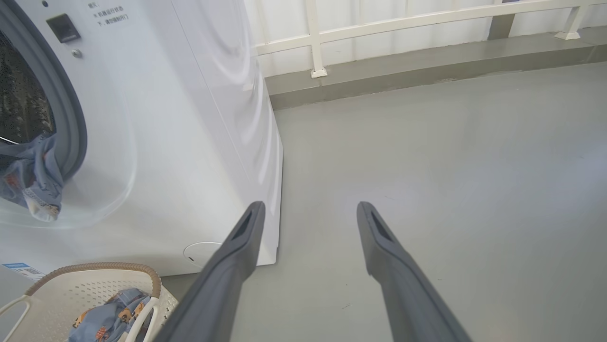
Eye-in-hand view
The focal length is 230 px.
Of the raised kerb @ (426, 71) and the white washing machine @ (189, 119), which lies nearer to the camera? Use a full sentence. Looking at the raised kerb @ (426, 71) and the white washing machine @ (189, 119), the camera sits closer to the white washing machine.
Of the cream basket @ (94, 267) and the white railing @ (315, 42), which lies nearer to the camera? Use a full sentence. Looking at the cream basket @ (94, 267) and the white railing @ (315, 42), the camera sits closer to the cream basket.
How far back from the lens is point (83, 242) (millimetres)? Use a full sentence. The camera sees point (83, 242) at a depth of 382 mm.
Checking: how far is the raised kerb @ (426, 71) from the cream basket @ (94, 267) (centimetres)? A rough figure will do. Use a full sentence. The cream basket @ (94, 267) lies at a distance from the raised kerb @ (426, 71) of about 113 cm.
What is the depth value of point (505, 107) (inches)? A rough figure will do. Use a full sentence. Point (505, 107) lies at roughly 29 in from the camera.
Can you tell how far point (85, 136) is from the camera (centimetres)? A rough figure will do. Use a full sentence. The camera is separated from point (85, 136) by 27 cm.
